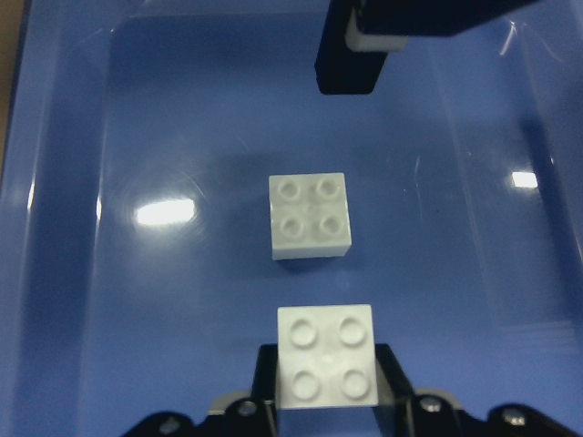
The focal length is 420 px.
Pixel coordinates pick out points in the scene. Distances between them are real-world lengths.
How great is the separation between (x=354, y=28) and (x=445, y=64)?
0.114 metres

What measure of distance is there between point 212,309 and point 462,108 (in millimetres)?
156

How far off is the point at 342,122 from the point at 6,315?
0.161 m

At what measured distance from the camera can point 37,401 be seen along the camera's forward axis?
0.497 feet

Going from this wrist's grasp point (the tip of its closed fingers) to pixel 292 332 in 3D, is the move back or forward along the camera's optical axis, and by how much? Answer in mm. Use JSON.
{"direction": "back", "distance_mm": 19}

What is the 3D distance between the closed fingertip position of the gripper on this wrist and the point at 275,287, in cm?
4.1

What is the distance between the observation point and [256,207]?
193 mm

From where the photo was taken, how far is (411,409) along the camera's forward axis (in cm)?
11.2

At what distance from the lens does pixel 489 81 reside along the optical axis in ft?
0.718

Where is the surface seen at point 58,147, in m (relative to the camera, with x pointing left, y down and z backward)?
(0.099, -0.030, -0.178)

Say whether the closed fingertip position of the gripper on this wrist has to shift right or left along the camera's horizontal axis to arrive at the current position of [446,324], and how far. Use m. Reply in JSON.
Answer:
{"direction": "right", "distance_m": 0.054}

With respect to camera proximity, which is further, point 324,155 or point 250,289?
point 324,155

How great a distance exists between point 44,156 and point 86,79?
0.170ft

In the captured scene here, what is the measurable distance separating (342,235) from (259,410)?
7.9 cm

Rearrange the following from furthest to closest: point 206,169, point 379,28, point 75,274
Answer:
point 206,169, point 75,274, point 379,28

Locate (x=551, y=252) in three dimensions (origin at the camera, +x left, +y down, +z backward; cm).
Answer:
(-11.7, 1.6, -19.2)

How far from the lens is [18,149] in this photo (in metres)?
0.166

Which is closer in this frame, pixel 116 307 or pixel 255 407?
pixel 255 407

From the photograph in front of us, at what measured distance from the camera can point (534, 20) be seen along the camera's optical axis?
0.220 meters

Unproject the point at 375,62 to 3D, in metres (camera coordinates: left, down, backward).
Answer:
(-0.028, -0.054, -0.145)

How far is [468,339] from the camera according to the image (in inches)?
7.07

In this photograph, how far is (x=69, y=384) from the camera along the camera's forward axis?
0.165 metres

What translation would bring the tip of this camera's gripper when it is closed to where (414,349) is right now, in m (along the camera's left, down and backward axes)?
(-0.039, -0.003, -0.017)

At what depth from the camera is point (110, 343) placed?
17.4 cm

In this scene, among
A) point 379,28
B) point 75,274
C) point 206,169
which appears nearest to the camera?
point 379,28

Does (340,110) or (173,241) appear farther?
(340,110)
